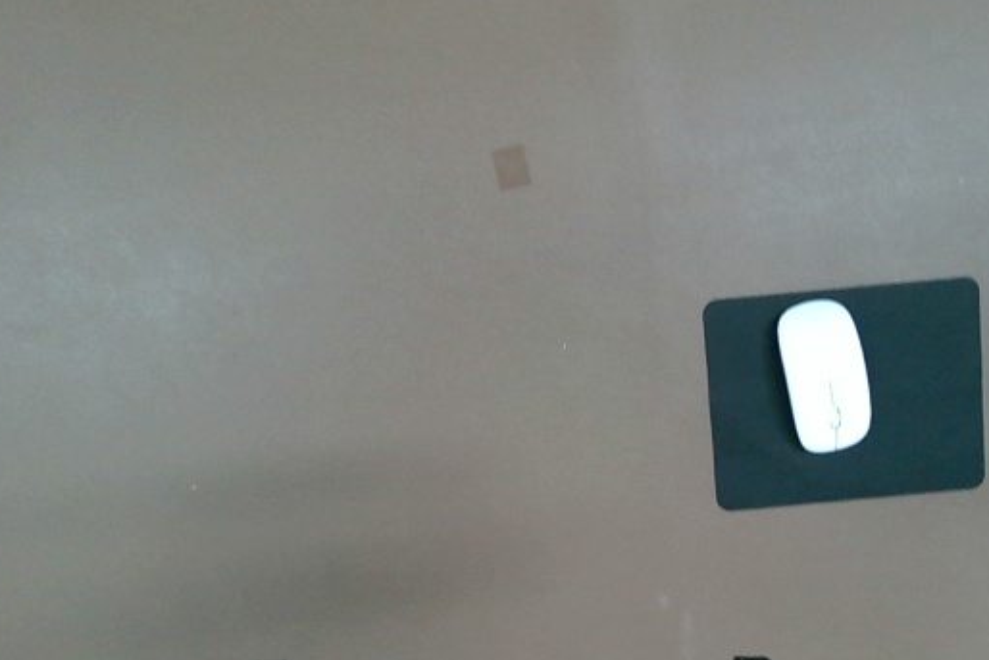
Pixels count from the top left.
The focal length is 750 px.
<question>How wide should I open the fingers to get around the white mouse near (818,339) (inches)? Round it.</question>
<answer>2 inches</answer>
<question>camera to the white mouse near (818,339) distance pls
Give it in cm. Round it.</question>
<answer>54 centimetres</answer>
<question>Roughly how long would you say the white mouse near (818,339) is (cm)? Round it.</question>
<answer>11 centimetres</answer>
